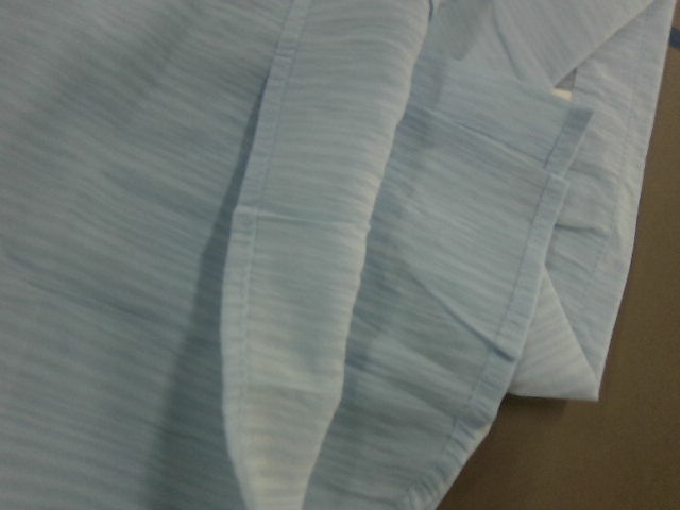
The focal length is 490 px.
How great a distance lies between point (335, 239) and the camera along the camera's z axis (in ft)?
0.608

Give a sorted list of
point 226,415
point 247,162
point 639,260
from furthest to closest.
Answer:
1. point 639,260
2. point 247,162
3. point 226,415

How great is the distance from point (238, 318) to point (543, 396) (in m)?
0.115

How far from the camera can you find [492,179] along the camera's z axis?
0.198 metres

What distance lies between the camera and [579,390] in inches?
7.10

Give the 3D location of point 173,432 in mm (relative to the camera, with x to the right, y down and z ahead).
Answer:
(-56, 60, 165)

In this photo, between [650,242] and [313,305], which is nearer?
[313,305]

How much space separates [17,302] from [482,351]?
161mm

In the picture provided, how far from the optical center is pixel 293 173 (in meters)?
0.186

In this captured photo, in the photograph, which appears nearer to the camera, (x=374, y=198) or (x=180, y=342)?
(x=180, y=342)

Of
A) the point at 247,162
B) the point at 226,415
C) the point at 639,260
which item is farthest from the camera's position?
the point at 639,260

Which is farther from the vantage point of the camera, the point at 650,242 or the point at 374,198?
the point at 650,242

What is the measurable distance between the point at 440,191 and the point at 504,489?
115 mm

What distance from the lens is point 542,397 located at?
0.630 feet

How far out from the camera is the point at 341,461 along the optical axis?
0.172 meters

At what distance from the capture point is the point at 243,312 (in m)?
0.174

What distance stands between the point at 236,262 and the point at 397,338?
6.5cm

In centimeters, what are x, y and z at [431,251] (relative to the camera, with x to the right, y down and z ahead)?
(3.5, -0.1, 18.8)

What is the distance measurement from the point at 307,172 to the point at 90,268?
0.083 m

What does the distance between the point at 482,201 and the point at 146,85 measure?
137 mm

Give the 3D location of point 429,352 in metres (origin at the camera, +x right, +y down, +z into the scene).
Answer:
(0.032, 0.036, 0.179)

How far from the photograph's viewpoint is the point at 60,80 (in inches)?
6.97

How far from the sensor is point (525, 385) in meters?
0.179
